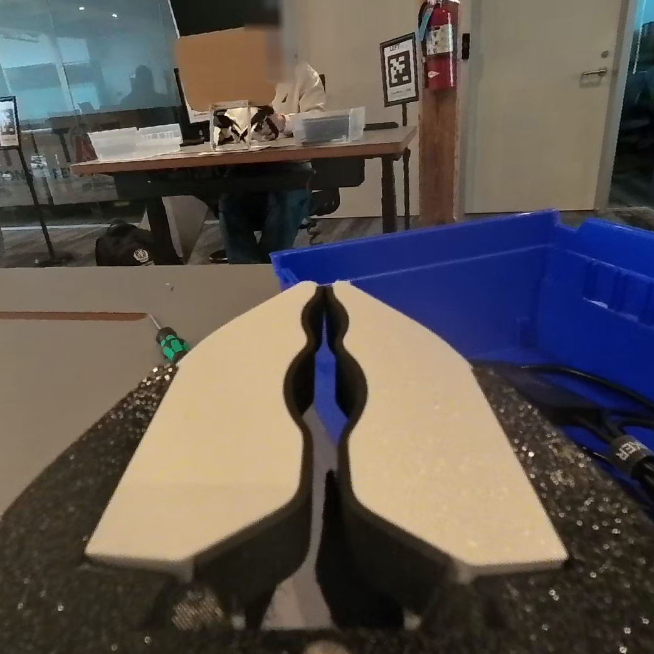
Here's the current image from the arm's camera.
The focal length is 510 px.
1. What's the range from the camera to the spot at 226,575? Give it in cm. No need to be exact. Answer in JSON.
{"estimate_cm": 7}
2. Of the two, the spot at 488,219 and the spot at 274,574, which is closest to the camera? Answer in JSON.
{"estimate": "spot at 274,574"}
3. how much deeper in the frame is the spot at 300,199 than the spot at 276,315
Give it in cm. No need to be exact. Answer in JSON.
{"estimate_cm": 207}
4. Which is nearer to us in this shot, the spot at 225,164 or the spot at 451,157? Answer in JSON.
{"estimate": "spot at 225,164"}
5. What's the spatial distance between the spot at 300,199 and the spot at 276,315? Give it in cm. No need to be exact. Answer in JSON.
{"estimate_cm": 215}
